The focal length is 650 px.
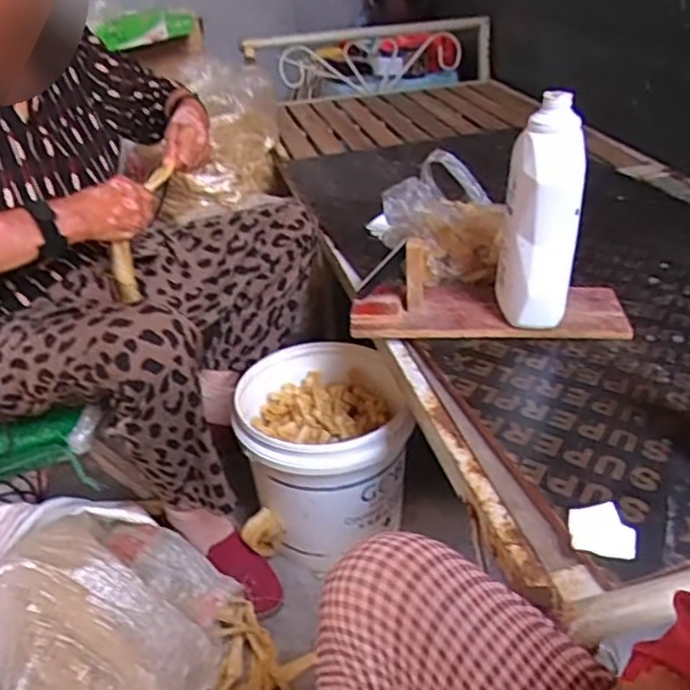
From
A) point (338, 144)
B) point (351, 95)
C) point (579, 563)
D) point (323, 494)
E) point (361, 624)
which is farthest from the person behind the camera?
point (351, 95)

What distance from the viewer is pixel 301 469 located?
0.86 metres

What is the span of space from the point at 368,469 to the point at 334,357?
24.2 cm

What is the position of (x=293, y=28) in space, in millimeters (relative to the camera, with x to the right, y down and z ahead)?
(-192, -1185, 2428)

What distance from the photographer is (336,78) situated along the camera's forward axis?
2.09m

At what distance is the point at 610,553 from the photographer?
539 millimetres

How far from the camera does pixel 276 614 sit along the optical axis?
2.986ft

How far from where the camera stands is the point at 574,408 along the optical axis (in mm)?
708

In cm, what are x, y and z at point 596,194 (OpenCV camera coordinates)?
(48.8, -29.2, 125.7)

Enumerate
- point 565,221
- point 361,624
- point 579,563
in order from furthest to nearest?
point 565,221, point 579,563, point 361,624

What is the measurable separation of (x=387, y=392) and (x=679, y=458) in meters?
0.50

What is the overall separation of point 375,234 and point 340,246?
65 millimetres

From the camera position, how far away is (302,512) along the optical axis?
0.95m

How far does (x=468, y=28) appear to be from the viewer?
2203 mm

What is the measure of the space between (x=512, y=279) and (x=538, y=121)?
0.18 m

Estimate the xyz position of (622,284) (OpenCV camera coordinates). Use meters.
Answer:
(0.410, -0.090, 0.958)

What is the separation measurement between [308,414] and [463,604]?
1.909 feet

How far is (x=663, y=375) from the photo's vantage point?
0.76 meters

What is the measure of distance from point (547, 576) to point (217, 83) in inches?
58.27

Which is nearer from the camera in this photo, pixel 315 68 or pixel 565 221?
pixel 565 221

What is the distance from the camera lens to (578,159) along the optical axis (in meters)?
0.75

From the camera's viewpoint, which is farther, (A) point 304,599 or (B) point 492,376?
(A) point 304,599

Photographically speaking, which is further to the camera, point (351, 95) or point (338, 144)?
point (351, 95)
